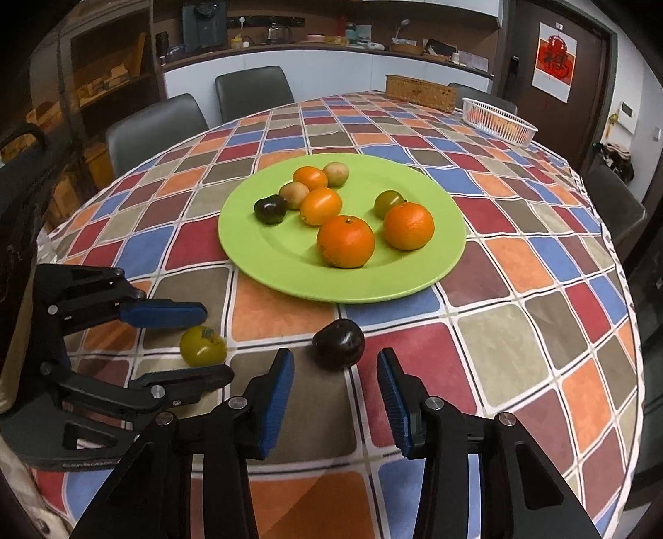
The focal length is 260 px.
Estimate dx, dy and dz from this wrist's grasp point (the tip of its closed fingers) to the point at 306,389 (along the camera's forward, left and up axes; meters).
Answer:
(0.005, 0.017, -0.022)

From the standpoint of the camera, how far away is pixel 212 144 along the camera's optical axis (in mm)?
396

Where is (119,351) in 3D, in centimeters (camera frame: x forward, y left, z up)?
(13.7, 16.3, -5.0)

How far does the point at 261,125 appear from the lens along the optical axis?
45.9 cm

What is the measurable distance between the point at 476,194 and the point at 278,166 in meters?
0.250

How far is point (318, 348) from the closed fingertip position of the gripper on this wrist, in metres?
0.014

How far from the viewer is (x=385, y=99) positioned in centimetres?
71.5

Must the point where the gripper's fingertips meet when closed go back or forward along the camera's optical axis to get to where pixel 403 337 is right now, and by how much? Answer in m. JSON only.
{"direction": "forward", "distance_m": 0.027}

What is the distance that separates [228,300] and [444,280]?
0.533ft

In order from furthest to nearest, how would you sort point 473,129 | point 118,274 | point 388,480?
point 473,129, point 118,274, point 388,480

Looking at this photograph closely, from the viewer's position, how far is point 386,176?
0.264 m

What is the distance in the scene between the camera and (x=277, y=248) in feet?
0.630

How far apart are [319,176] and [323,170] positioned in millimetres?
20

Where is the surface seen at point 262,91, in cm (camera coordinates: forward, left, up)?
(86.7, 32.9, 86.9)

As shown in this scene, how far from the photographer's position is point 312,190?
0.207 metres

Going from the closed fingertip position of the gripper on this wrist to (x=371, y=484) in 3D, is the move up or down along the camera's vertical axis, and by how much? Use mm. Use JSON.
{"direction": "down", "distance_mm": 65}

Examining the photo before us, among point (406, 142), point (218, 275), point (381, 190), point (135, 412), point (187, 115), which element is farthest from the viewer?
point (187, 115)

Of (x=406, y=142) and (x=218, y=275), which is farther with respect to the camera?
(x=406, y=142)

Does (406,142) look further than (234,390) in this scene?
Yes

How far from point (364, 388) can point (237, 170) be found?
0.313m

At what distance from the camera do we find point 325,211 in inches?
7.88

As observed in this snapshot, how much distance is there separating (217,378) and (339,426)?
7.1 centimetres

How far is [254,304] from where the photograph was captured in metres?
0.169

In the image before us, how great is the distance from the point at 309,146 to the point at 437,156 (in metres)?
0.206

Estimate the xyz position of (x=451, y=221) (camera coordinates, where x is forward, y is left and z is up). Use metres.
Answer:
(0.205, -0.103, 0.057)

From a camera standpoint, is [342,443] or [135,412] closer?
[135,412]

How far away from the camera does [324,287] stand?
0.511 feet
